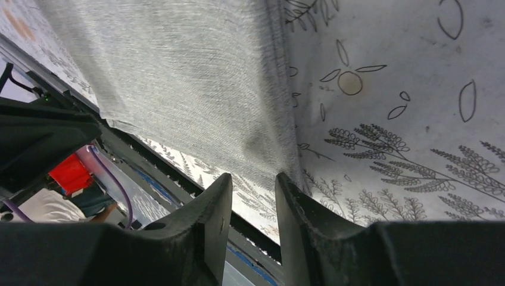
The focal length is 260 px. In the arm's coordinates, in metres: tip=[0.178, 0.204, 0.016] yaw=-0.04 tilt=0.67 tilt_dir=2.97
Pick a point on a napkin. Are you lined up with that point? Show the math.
Napkin: pixel (197, 90)
Spot straight below the gripper: (266, 164)
Gap right in the image: about -0.051 m
Gap up in the image: about 0.033 m
Image right, in the arm's axes = (cos(yaw), sin(yaw)) = (cos(-0.04), sin(-0.04)) = (0.999, -0.040)
Image up, in the arm's axes = (-sin(yaw), cos(yaw)) = (0.040, 0.999)
Move = gap right * image right + gap up * image up = -0.051 * (0.999, -0.040) + 0.033 * (0.040, 0.999) = (-0.050, 0.035) m
New position = tip + move = (0.178, 0.204) + (-0.050, 0.035) = (0.128, 0.239) m
Distance to move = sqrt((-0.050)^2 + 0.035^2) = 0.061 m
Lined up (within 0.02 m)? 0.061 >= 0.02, so no
